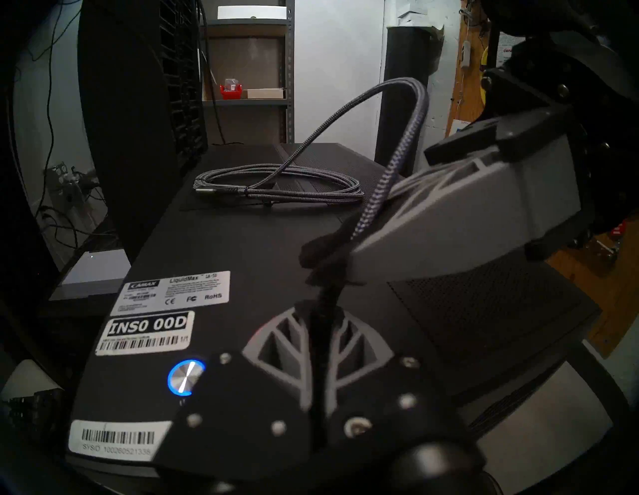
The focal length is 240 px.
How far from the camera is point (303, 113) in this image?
1.515 meters

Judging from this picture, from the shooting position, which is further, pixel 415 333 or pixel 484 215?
pixel 415 333

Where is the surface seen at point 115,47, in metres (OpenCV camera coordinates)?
(-0.280, -0.275, 0.242)

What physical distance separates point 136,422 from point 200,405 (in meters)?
0.049

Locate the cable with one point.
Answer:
(391, 173)

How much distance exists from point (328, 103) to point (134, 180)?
1474mm

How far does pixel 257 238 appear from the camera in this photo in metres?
0.199

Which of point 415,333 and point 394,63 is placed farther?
point 394,63

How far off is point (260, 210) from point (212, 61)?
59.61 inches

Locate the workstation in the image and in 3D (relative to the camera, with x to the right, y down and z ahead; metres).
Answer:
(242, 242), at (-0.061, -0.003, 0.194)

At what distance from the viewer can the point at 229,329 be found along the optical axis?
121 mm

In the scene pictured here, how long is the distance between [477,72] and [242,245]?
4.651 feet

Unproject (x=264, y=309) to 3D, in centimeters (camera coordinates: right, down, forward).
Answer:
(-3.0, 3.6, 13.4)

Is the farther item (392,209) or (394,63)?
(394,63)

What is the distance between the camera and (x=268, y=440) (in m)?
0.052

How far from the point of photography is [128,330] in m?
0.114

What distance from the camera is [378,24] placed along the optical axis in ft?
4.367

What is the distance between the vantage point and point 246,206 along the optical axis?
0.840 feet

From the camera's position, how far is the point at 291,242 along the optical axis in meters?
0.197
